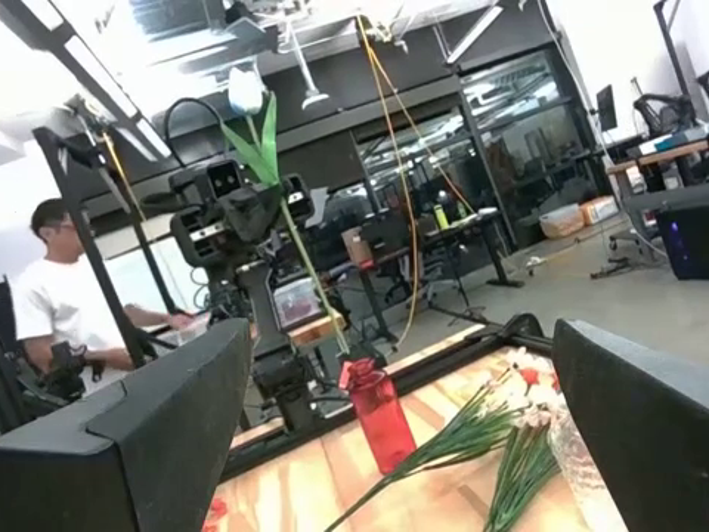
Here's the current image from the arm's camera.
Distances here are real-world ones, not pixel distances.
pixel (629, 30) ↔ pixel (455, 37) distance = 1.70 m.
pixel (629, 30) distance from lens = 3.81 m.
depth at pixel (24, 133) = 3.44 m.
